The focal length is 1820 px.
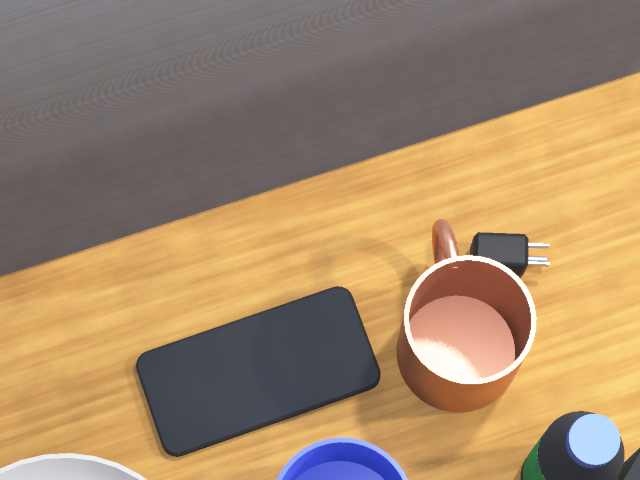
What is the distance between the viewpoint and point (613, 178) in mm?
1265

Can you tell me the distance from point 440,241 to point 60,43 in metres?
0.55

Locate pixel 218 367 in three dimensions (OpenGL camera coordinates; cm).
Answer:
(-6.8, -8.5, -121.7)

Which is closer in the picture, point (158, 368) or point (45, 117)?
point (158, 368)

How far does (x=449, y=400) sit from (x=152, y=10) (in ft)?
1.83

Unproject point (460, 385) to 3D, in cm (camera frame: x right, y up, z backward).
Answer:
(8.7, -9.1, -113.4)

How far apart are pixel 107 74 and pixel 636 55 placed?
0.75 metres

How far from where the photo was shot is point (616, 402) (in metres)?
1.22

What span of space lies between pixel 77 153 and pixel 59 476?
2.373ft

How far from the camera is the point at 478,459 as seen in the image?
3.970 feet

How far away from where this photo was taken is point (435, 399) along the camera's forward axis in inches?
47.05

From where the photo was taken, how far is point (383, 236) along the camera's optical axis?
1.25 m

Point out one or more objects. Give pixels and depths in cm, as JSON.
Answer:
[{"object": "phone", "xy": [257, 371], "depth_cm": 121.6}, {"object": "bottle", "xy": [576, 450], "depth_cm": 105.8}]

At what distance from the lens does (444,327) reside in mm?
1231

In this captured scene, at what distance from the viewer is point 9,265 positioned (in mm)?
2129

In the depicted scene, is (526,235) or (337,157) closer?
(526,235)

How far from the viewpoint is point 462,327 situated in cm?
123.1

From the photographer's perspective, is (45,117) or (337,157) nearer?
(45,117)
